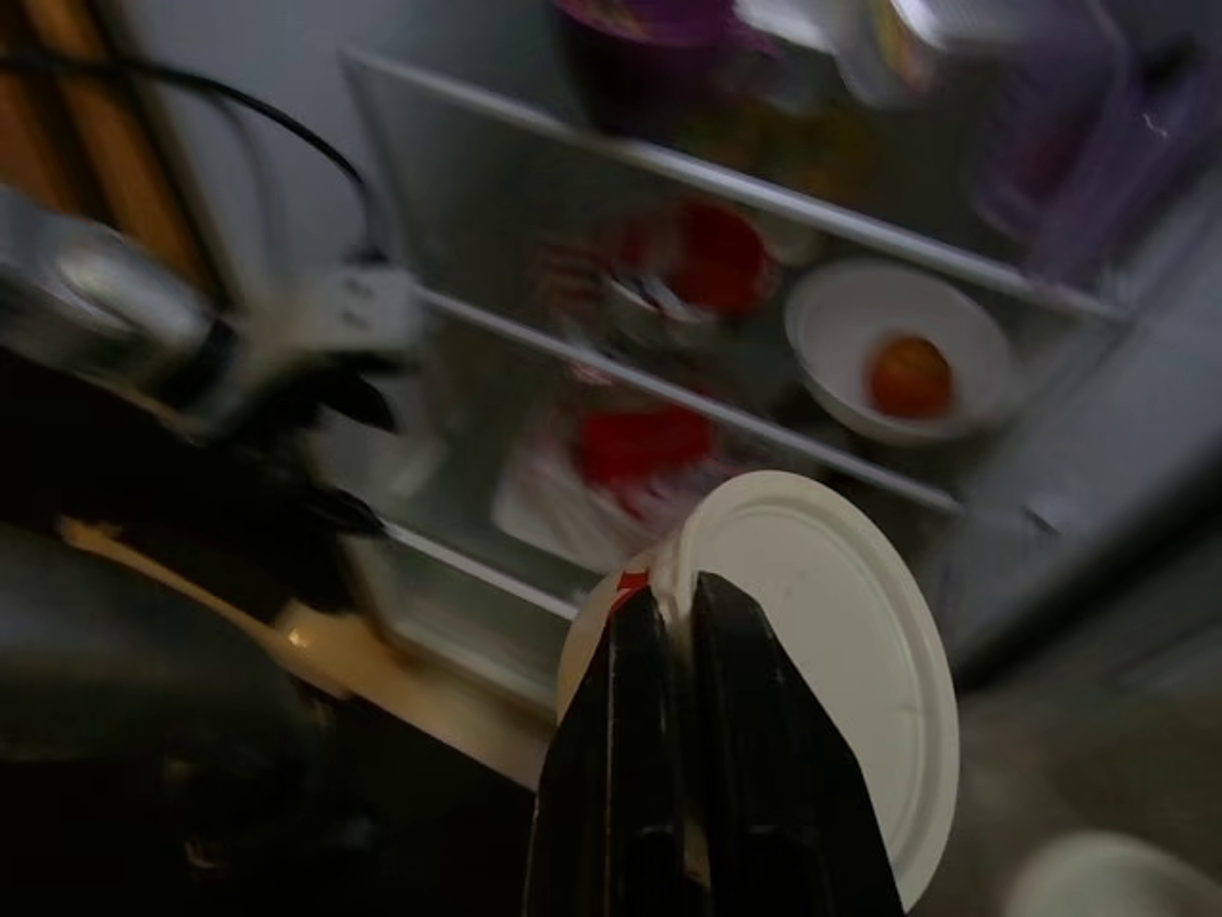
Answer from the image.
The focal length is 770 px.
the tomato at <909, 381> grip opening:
55 millimeters.
